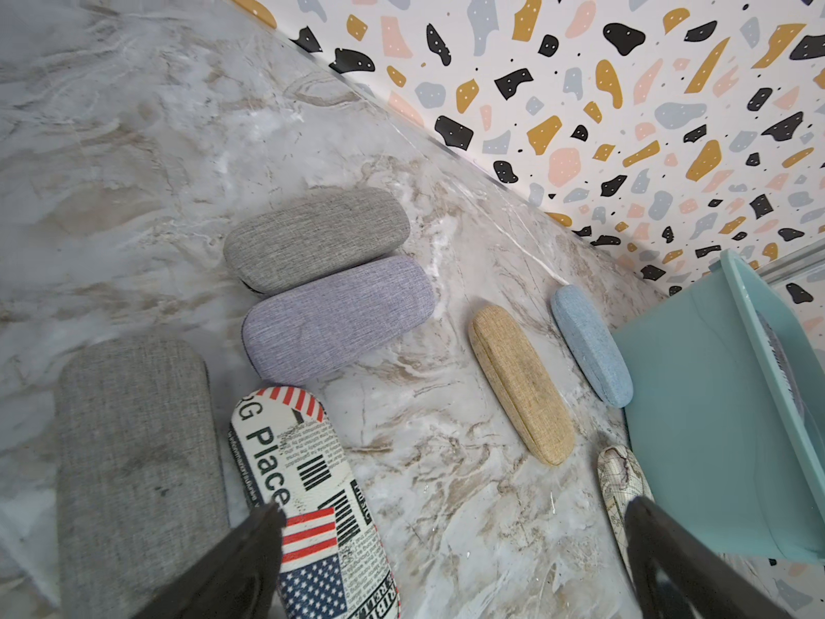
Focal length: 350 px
Query: Break down the path from the hand to the newspaper-print case @ [335, 576] into its three gripper-frame parts. (in mm)
Result: 65 left, 119 down and 51 forward
